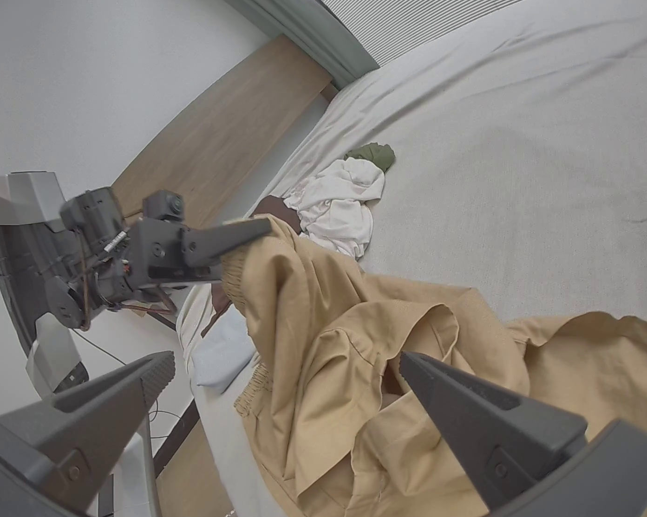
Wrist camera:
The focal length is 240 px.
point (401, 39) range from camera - 861 millimetres
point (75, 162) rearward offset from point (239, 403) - 269 millimetres
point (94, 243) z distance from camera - 167 millimetres
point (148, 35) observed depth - 635 millimetres
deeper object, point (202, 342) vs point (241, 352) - point (202, 342)
